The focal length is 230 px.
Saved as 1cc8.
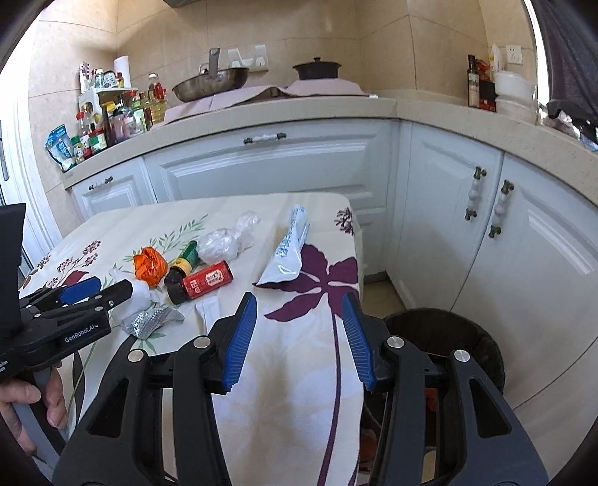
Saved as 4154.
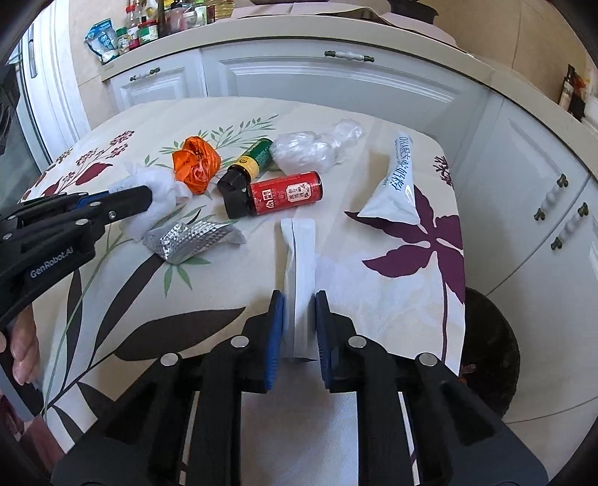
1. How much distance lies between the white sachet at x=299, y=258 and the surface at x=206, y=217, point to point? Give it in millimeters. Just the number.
83
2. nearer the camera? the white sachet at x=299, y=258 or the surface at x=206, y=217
white sachet at x=299, y=258
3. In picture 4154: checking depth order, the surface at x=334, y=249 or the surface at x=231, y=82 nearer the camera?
surface at x=334, y=249
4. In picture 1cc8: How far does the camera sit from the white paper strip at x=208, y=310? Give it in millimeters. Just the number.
195
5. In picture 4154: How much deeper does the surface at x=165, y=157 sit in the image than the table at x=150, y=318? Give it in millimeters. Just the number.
111
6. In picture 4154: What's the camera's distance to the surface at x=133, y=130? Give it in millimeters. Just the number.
304
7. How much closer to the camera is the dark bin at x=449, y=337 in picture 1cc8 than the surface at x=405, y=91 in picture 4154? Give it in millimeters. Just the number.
104
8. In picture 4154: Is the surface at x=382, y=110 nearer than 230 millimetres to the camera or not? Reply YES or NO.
NO
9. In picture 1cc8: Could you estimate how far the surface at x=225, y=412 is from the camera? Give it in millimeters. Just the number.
121
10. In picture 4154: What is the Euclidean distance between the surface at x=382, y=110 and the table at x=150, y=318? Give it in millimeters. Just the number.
643
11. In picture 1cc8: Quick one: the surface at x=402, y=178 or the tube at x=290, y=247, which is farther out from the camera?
surface at x=402, y=178
